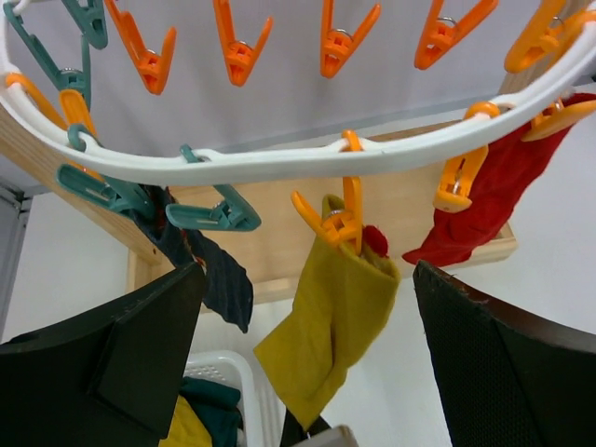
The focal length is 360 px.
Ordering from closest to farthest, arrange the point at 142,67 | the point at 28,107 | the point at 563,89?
the point at 563,89 → the point at 28,107 → the point at 142,67

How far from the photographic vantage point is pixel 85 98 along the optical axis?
0.23 meters

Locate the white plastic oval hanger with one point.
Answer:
(280,167)

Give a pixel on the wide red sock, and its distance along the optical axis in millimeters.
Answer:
(484, 199), 269 millimeters

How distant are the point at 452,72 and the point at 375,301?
603 mm

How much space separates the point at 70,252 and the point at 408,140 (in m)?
0.68

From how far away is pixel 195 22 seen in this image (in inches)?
19.54

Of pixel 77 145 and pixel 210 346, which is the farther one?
pixel 210 346

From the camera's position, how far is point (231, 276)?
0.35 metres

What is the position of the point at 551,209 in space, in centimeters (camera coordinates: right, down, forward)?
(39.3, -2.2, 56.8)

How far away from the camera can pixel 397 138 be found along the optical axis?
605 millimetres

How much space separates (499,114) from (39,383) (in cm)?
16.0

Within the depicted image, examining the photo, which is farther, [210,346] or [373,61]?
[373,61]

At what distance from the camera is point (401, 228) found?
0.58m

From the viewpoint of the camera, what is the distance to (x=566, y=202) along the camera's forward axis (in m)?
0.57

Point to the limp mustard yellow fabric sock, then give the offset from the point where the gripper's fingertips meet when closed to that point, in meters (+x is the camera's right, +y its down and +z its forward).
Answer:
(331,321), offset (0.018, 0.046, 0.092)

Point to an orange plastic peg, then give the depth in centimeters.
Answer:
(337,219), 16.8 centimeters

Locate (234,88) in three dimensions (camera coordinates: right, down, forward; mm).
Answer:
(-114, -226, 602)

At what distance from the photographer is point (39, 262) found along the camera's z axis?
0.64 metres

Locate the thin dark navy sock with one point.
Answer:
[224,280]

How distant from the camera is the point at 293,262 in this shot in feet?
1.89

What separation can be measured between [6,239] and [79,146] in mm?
733
